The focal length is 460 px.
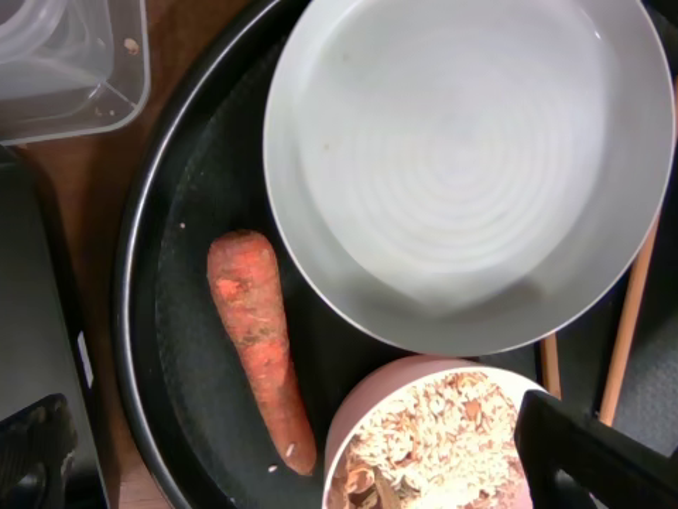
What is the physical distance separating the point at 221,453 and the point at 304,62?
190 millimetres

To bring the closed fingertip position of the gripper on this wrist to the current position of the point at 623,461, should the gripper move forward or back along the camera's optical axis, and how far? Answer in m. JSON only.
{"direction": "back", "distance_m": 0.025}

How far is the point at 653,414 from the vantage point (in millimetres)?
285

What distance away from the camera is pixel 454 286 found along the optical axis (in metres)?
0.24

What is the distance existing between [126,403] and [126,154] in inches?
4.33

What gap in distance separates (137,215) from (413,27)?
146 millimetres

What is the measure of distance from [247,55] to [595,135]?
0.17 meters

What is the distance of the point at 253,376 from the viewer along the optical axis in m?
0.20

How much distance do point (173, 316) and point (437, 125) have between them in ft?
0.51

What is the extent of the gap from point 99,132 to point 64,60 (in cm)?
3.1

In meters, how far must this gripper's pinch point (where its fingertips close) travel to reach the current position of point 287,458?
0.14

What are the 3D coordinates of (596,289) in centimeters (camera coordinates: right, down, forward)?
(12.3, 1.7, 23.0)

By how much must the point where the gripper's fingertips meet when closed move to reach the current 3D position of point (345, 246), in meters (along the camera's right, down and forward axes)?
(0.012, -0.038, 0.125)

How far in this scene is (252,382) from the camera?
0.681 ft

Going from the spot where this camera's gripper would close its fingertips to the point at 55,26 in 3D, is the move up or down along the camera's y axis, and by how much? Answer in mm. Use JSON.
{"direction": "up", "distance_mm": 86}

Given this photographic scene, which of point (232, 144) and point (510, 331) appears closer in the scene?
point (232, 144)

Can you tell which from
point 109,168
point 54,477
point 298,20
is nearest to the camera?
point 54,477

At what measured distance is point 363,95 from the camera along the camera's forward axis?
211mm

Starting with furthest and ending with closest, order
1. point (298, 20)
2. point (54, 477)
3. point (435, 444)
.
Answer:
1. point (435, 444)
2. point (298, 20)
3. point (54, 477)

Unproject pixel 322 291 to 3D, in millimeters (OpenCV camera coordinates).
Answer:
(-8, 16, 202)

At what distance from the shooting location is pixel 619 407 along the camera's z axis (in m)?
0.28

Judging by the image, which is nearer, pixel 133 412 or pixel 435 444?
pixel 133 412

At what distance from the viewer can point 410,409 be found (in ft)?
0.71

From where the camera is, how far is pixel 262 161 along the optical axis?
209 mm

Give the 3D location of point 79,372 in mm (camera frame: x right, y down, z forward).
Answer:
(-120, 55, 202)

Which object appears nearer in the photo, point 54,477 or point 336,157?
point 54,477

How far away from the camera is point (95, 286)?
0.669 feet
